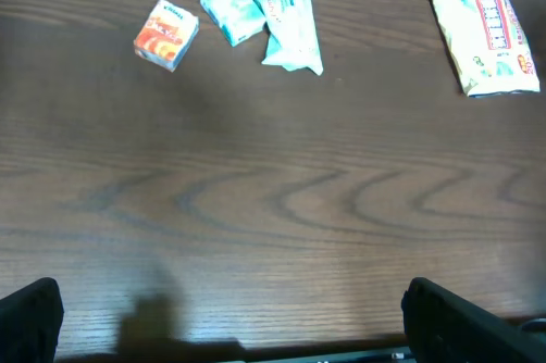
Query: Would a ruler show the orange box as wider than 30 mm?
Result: Yes
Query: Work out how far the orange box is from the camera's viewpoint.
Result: 421 mm
